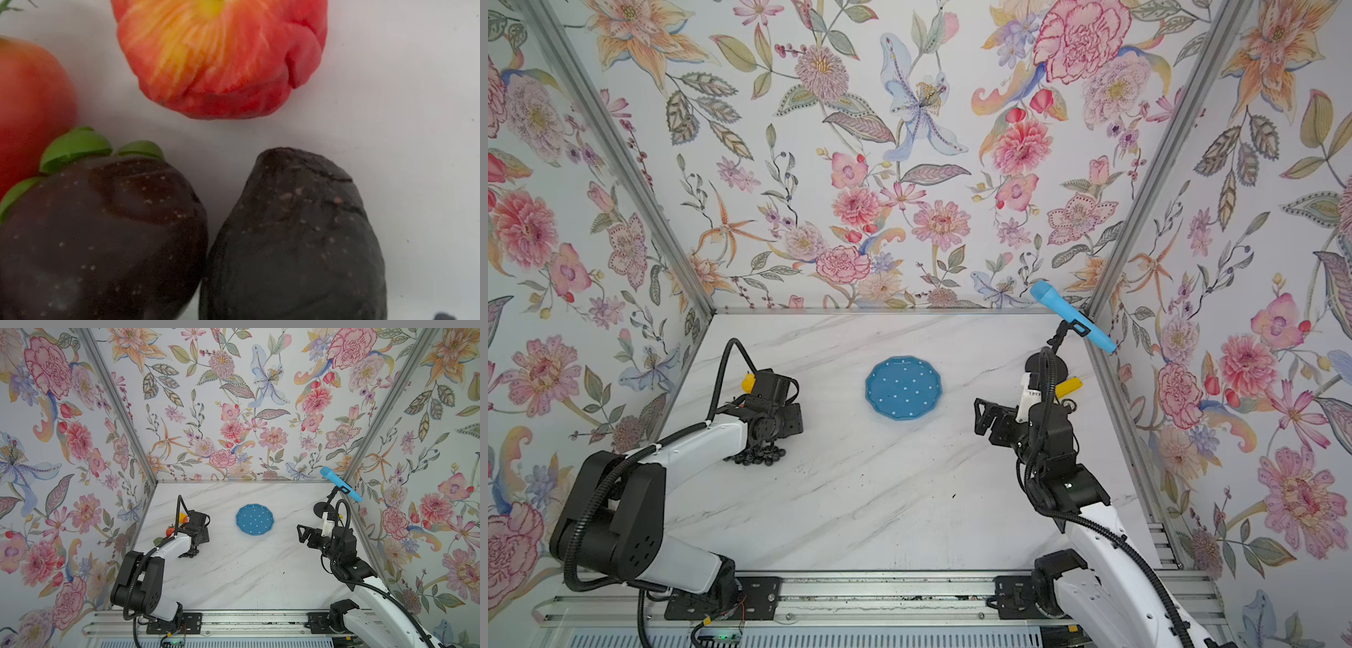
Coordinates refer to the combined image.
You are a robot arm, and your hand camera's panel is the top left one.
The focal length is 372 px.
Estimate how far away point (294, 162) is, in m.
0.114
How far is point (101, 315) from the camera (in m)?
0.092
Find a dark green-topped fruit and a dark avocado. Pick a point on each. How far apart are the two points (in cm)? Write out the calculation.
Dark green-topped fruit: at (96, 257), depth: about 9.4 cm
Dark avocado: at (291, 296), depth: about 9.0 cm
Gap across the image: about 5.0 cm
Depth gap = 9.4 - 9.0 = 0.4 cm
Total distance = sqrt(gap across the image^2 + depth gap^2) = sqrt(5.0^2 + 0.4^2) = 5.0 cm
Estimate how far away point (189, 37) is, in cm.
8.8
